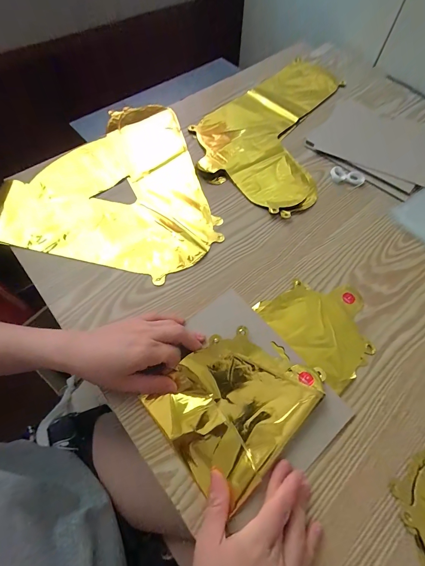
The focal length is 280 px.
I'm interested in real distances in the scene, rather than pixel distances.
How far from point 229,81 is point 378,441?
68.1cm

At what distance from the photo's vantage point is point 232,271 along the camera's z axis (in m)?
0.376

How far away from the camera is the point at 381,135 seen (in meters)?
0.517

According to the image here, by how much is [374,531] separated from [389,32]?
871 mm

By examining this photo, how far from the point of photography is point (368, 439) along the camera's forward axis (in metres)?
0.286

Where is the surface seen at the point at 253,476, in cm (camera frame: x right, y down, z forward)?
(3.9, 18.1, 26.0)

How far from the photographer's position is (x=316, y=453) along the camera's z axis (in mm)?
275

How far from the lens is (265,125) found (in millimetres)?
514

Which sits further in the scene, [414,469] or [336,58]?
[336,58]

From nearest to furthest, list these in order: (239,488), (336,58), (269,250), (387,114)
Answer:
1. (239,488)
2. (269,250)
3. (387,114)
4. (336,58)

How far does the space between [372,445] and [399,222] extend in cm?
32.0

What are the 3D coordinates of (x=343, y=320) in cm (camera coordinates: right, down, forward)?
(16.2, 4.7, 34.6)

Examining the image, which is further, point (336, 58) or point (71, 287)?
point (336, 58)

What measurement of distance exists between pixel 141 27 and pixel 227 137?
24.2 centimetres

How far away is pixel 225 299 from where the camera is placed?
354mm

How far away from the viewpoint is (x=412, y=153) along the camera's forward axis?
49.8 cm

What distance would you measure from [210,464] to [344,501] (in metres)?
0.129

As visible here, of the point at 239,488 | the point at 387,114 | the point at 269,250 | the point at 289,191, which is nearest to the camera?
the point at 239,488

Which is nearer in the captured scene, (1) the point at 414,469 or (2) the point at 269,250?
(1) the point at 414,469

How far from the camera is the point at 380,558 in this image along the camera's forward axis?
0.242 m

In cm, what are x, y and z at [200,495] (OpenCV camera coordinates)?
(-1.1, 19.7, 25.7)

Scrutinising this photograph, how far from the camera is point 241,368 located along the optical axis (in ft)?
0.993

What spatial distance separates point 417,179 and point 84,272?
54.6 cm
